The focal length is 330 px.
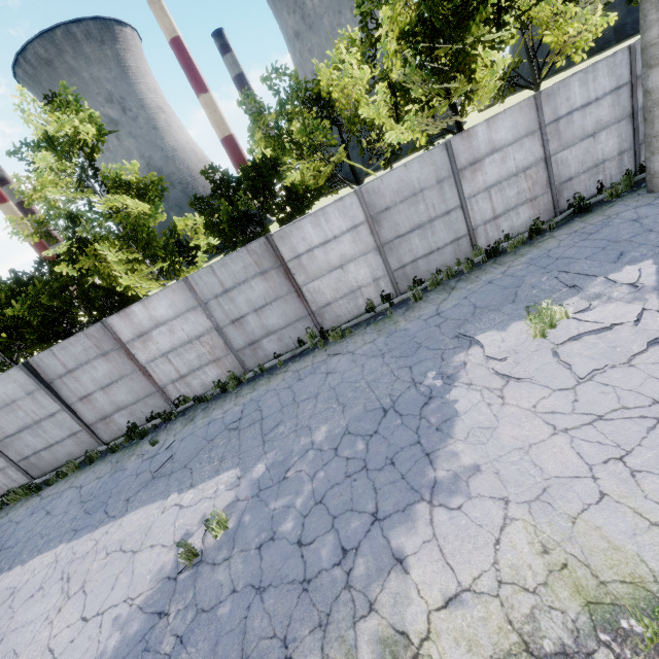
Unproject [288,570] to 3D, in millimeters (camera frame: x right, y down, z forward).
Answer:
(-594, 3527, 4812)

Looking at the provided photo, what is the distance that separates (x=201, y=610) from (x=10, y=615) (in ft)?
16.5

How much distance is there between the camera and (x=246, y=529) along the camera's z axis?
228 inches

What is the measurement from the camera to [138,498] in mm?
8031

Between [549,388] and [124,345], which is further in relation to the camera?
[124,345]

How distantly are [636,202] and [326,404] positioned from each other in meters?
10.4

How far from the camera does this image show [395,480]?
529cm

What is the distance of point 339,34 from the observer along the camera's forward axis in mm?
62594

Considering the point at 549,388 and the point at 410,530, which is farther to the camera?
the point at 549,388

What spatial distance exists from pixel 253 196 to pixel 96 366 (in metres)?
9.15

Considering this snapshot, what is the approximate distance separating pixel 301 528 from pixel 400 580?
1817 mm

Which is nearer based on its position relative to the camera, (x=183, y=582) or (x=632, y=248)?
(x=183, y=582)

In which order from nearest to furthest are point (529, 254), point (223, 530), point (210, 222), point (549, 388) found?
point (549, 388) → point (223, 530) → point (529, 254) → point (210, 222)

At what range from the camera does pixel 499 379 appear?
6094 millimetres

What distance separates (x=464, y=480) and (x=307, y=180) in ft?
45.3

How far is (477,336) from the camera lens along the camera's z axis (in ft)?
24.1

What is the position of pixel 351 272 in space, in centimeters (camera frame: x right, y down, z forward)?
(71, -183, 1053)

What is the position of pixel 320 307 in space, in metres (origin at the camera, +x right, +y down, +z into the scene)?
(-0.29, -0.73, 10.86)

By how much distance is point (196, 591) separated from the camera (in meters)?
5.21

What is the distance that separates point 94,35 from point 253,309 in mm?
80119

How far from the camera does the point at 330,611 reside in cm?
414

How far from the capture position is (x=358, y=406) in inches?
286

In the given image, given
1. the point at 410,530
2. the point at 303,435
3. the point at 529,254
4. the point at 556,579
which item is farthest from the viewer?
the point at 529,254
